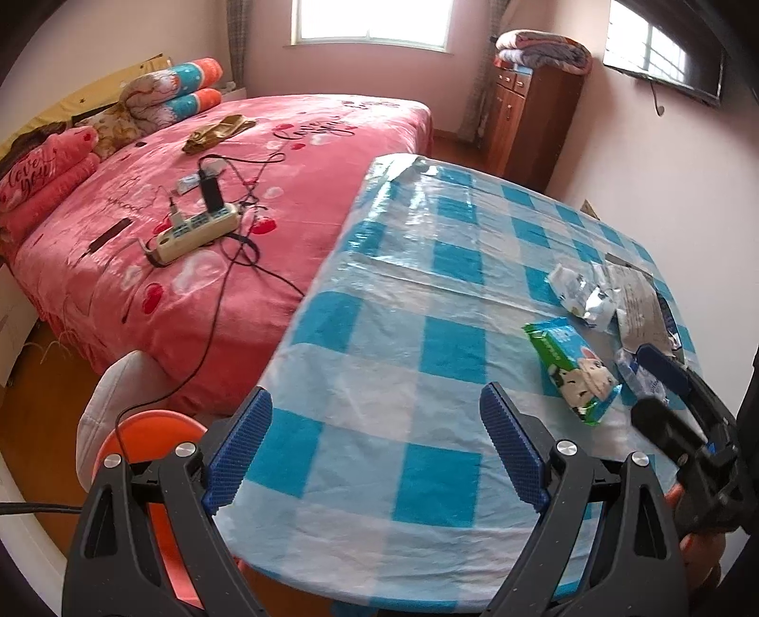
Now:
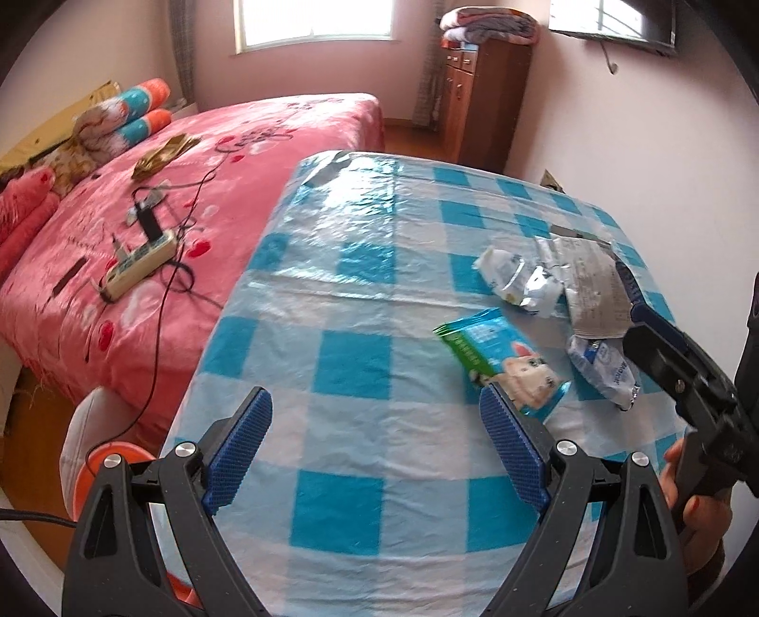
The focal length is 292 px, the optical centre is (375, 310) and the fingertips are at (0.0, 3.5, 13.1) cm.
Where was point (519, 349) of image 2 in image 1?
[586, 352]
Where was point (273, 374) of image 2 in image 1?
[380, 352]
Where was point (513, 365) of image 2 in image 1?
[584, 364]
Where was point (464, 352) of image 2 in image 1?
[548, 349]
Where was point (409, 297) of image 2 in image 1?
[496, 298]
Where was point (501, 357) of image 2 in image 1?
[575, 356]
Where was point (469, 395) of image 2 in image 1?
[546, 387]
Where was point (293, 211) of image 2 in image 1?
[385, 204]
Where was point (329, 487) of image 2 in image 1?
[434, 461]
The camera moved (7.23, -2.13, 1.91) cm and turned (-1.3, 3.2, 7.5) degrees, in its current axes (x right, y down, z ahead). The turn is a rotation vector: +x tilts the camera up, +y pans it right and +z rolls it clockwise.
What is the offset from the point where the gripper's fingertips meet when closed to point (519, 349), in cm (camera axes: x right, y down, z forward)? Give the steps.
Match in image 1: (586, 352)
Lens distortion: too large to triangulate
Depth ≈ 20.4 cm
Right of the camera ≈ 11.1 cm
Down from the camera ≈ 3.0 cm
From the fingertips = (right, down, depth) - fingertips = (11.1, 3.0, 20.4) - (0.0, 3.5, 13.1) = (11.1, -0.5, 7.3) cm
If I closed now, would that point be between the fingertips? no
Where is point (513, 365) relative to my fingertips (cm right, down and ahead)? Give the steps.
Match in image 1: (584, 364)
Lens distortion: too large to triangulate
Depth ≈ 19.0 cm
Right of the camera ≈ 10.0 cm
Down from the camera ≈ 4.0 cm
From the fingertips = (right, down, depth) - fingertips = (10.0, 4.0, 19.0) - (0.0, 3.5, 13.1) = (10.0, 0.5, 5.9) cm
If I closed now, would that point be between the fingertips? no
